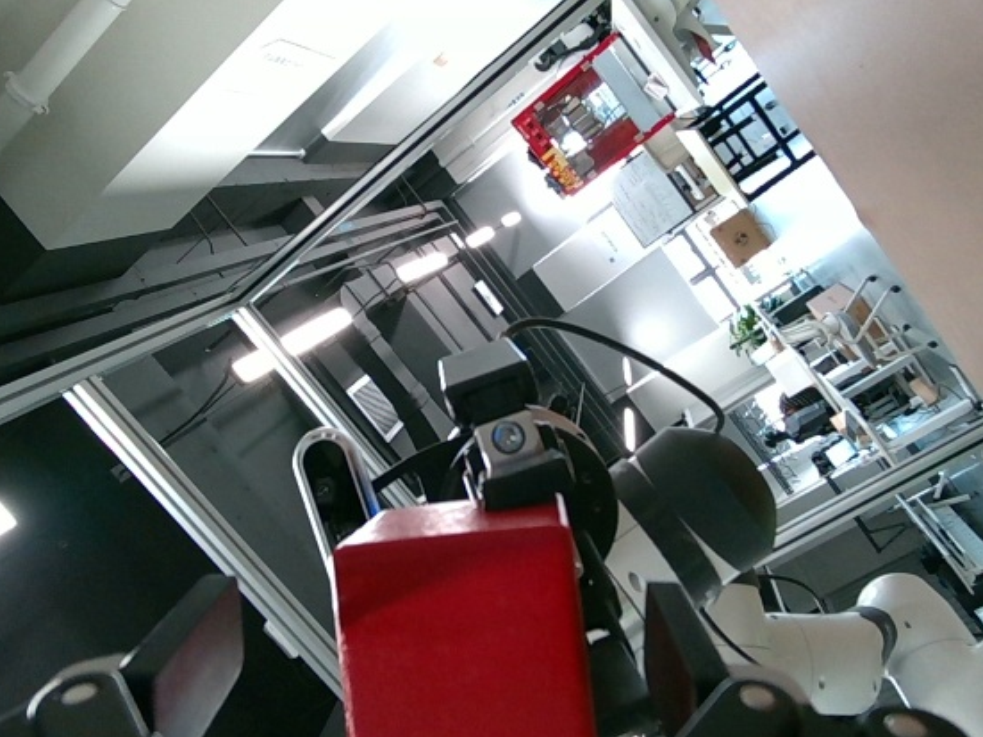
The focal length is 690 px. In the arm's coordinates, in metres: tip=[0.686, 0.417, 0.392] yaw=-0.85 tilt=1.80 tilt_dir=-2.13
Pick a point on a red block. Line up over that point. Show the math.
Red block: at (457, 593)
Where the gripper would land: (449, 596)
Gap right in the picture ~ 0.004 m
Gap up in the picture ~ -0.003 m
Picture right, in the arm's axes = (cos(yaw), sin(yaw)) = (cos(-0.85), sin(-0.85)) = (0.660, -0.751)
Picture up, in the arm's axes = (-sin(yaw), cos(yaw)) = (0.751, 0.660)
Move = gap right * picture right + gap up * picture up = 0.004 * (0.660, -0.751) + (-0.003) * (0.751, 0.660) = (0.000, -0.005) m
Goal = tip + move = (0.686, 0.417) + (0.000, -0.005) = (0.686, 0.412) m
Distance to move = sqrt(0.000**2 + (-0.005)**2) = 0.005 m
Already lined up (within 0.02 m)? 0.005 < 0.02, so yes
